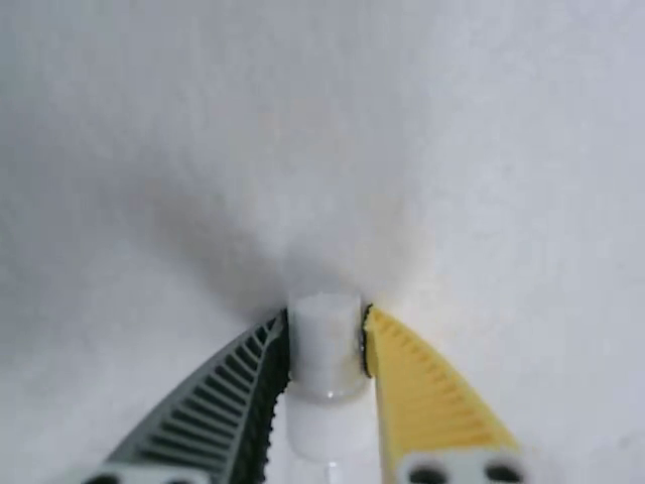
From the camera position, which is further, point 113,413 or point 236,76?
point 113,413

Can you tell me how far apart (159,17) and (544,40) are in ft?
0.29

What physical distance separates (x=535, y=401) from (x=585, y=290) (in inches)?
1.64

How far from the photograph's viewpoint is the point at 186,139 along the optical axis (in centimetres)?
11.1

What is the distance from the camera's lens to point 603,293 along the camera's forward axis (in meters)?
0.14

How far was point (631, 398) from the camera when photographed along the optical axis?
0.15 metres

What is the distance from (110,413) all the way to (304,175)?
0.312 ft

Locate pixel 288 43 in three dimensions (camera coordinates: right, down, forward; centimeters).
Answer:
(-0.8, -4.6, 10.5)

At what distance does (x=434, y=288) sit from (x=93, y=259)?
3.72 inches

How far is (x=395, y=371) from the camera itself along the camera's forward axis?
0.345 ft

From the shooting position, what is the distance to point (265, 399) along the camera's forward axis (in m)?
0.10

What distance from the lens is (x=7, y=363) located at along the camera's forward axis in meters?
0.13

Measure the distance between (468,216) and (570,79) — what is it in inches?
1.60

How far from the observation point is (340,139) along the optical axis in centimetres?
11.4

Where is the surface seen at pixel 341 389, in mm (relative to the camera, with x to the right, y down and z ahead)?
(5, 39, 121)

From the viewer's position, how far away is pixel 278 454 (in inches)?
5.92

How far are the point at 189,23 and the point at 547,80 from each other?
8.5 centimetres

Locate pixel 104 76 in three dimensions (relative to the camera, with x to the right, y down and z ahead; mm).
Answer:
(-50, -38, 105)

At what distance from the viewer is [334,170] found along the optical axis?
0.383 feet

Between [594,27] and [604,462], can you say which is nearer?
[594,27]

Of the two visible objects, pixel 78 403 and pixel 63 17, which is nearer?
pixel 63 17
